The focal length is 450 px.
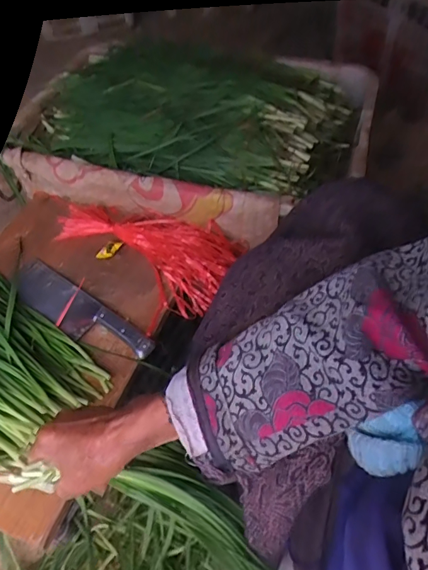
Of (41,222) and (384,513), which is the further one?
(41,222)

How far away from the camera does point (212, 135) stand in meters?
0.805

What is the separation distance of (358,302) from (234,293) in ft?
0.641

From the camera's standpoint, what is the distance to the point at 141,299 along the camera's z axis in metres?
0.718

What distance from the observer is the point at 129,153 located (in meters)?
0.836

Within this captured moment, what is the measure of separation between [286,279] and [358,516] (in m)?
0.225

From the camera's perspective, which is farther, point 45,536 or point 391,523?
point 45,536

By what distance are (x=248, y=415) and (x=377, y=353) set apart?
109 millimetres

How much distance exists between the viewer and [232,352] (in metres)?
0.376

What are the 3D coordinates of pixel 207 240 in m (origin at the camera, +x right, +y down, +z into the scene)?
(-0.012, -0.078, 0.785)

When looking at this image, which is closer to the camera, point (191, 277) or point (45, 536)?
point (45, 536)

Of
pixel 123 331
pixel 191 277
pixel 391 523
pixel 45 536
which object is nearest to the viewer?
pixel 391 523

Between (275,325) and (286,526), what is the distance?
171mm

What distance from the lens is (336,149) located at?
844mm

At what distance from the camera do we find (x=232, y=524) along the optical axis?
0.449 m

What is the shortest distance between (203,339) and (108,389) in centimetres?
16.6

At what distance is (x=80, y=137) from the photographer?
0.842 metres

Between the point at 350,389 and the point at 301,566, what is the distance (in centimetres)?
16.4

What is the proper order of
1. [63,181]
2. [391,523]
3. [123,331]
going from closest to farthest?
[391,523] → [123,331] → [63,181]

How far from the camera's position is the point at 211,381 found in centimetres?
37.2

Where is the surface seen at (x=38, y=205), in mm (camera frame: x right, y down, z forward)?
(-347, -158, 891)

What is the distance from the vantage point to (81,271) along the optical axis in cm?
75.5

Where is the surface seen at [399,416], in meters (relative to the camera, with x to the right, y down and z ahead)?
(0.133, 0.094, 0.322)
